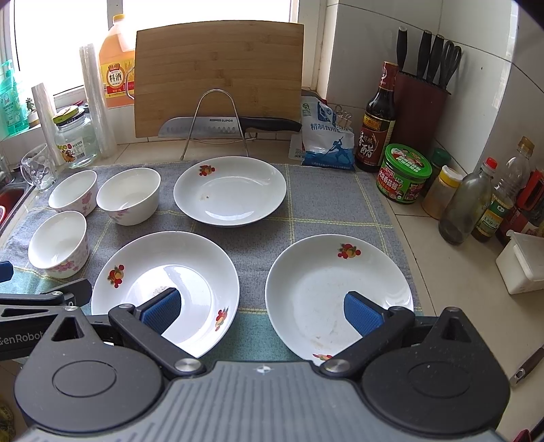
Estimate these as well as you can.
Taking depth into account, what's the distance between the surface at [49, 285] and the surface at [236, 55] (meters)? 0.530 m
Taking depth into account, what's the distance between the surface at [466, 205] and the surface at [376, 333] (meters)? 0.403 m
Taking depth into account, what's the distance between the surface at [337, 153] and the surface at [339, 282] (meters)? 0.285 m
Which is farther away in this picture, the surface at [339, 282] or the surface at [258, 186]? the surface at [258, 186]
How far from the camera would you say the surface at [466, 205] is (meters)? 0.321 m
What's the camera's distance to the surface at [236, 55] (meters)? 0.416 m
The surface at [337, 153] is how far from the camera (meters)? 0.481 m
